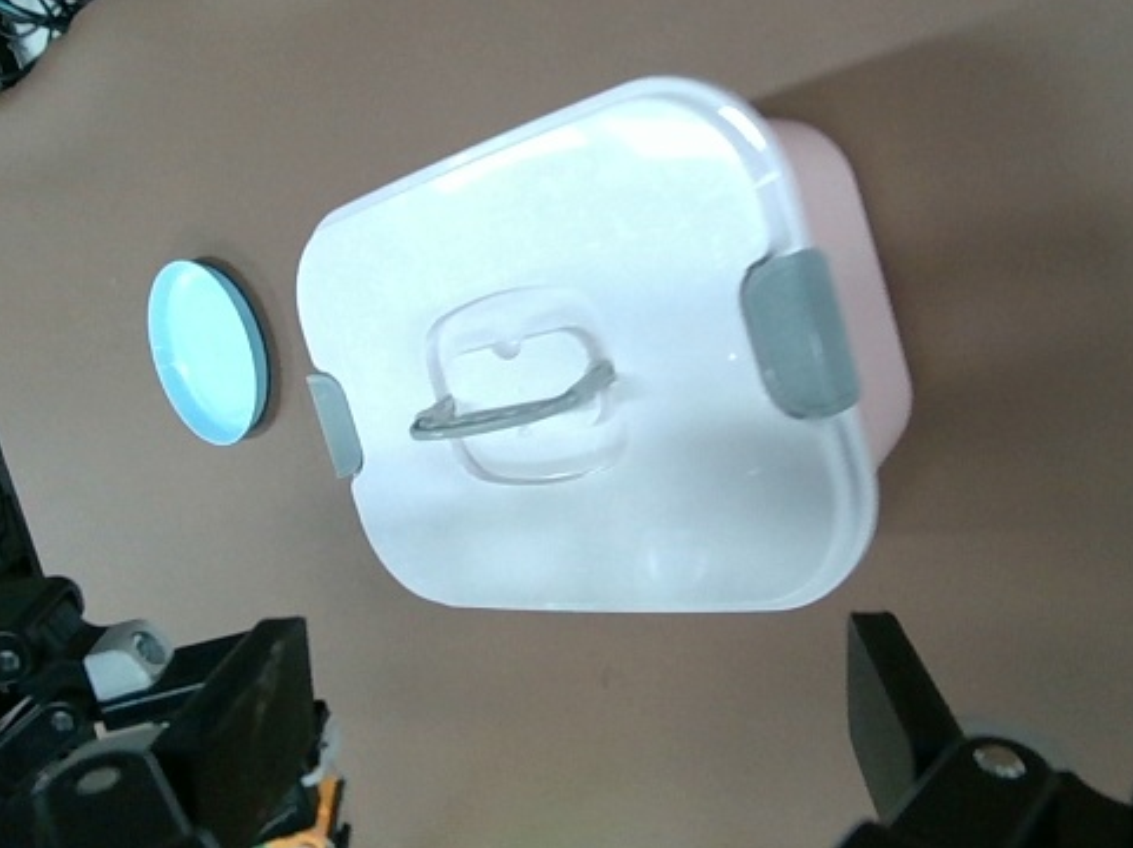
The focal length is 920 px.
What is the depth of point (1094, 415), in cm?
44.8
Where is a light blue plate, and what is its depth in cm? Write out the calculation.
Position in the image: (201, 326)
Edge pixels: (178, 262), (237, 439)
Span in pixels = sqrt((237 - 178)**2 + (439 - 262)**2) = 187 px
Real span ~ 18.1 cm
Distance from the camera = focal length * real span / span in pixels = 920 * 18.1 / 187 = 89.0 cm
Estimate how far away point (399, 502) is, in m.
0.53
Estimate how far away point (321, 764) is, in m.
0.24
